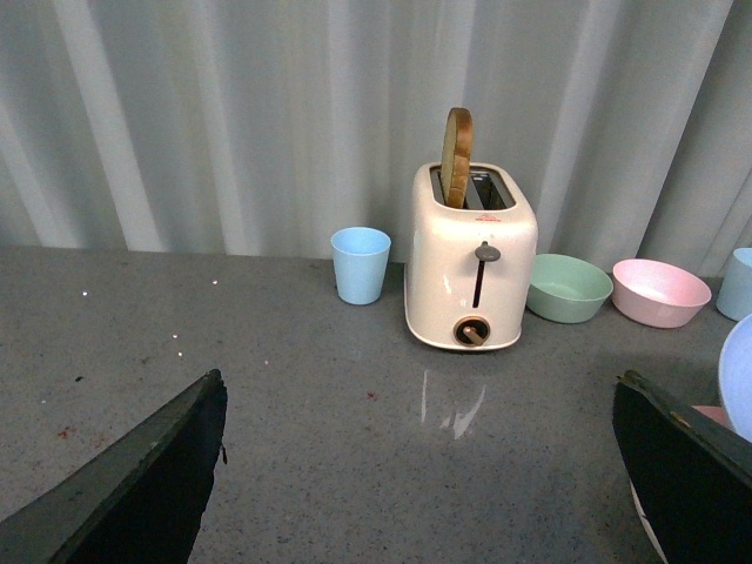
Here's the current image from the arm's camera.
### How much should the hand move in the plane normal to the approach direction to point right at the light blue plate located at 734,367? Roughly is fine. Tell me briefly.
You'd move 10 inches right and 6 inches down.

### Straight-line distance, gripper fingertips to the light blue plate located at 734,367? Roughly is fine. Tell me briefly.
That's about 14 inches.

